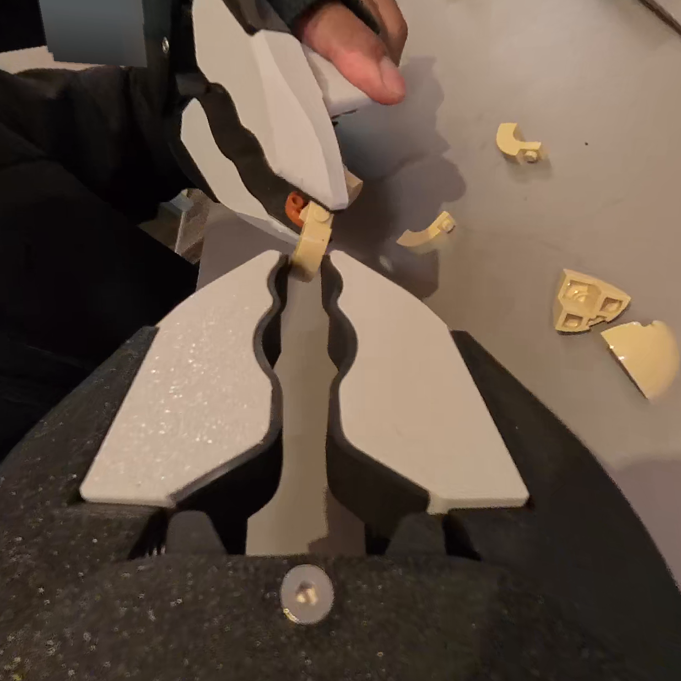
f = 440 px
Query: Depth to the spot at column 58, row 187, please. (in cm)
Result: 29.0 cm.
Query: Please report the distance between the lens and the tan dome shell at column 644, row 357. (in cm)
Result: 13.0 cm.
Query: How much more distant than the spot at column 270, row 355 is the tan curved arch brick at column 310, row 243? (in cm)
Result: 2.1 cm.
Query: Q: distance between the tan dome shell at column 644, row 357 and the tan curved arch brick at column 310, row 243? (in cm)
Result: 9.7 cm.
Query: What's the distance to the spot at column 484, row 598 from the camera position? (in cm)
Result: 5.5 cm.
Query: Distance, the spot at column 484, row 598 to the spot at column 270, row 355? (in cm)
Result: 6.7 cm.
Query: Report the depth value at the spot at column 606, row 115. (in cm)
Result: 17.4 cm.
